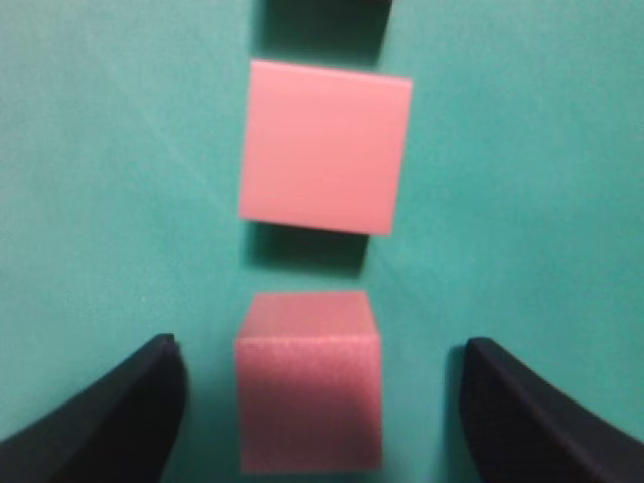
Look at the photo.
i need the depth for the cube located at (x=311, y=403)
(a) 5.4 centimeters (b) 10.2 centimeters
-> b
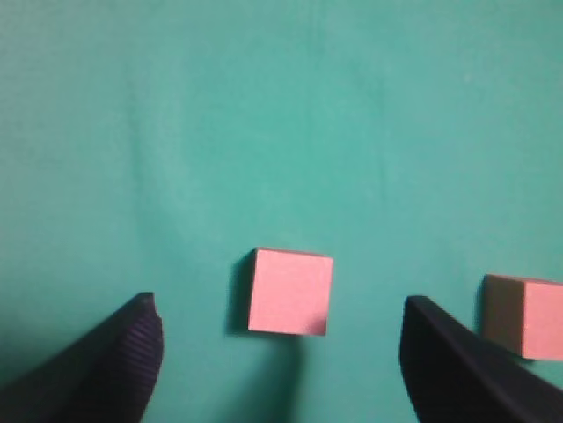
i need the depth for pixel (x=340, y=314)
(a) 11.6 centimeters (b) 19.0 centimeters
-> b
